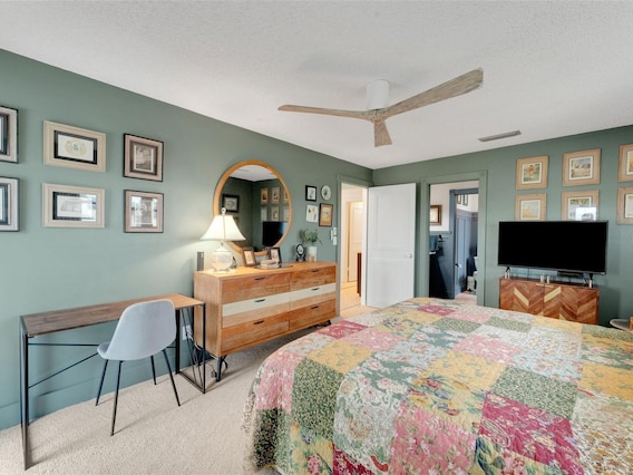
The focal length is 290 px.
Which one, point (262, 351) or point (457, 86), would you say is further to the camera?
point (262, 351)

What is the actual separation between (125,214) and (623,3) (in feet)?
10.8

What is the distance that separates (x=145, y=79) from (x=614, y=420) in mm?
3135

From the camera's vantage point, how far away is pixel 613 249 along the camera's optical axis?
3106 millimetres

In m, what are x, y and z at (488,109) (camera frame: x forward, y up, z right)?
(2.62, 1.14, 1.53)

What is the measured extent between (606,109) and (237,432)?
13.1ft

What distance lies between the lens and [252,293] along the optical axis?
8.83 ft

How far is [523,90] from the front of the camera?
2270mm

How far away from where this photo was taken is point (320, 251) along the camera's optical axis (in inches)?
166

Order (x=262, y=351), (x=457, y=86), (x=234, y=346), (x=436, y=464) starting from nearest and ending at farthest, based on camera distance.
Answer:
(x=436, y=464) → (x=457, y=86) → (x=234, y=346) → (x=262, y=351)

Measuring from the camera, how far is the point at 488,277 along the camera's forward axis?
3.89m

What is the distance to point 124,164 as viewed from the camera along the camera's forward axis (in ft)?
7.74

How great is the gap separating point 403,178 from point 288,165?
205 centimetres

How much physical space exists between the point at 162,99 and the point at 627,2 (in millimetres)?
3045

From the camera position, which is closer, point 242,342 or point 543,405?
point 543,405

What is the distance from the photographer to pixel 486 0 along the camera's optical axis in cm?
139

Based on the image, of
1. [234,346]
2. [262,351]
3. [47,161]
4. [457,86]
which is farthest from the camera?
[262,351]

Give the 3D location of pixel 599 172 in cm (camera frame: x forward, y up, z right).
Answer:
(316, 70, 303)

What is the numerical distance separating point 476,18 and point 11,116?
9.30ft

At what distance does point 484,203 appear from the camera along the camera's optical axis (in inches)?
155

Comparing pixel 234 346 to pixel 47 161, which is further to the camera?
pixel 234 346

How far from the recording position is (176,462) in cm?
166

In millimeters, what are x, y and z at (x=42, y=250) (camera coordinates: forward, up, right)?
(2013, -89, -1892)
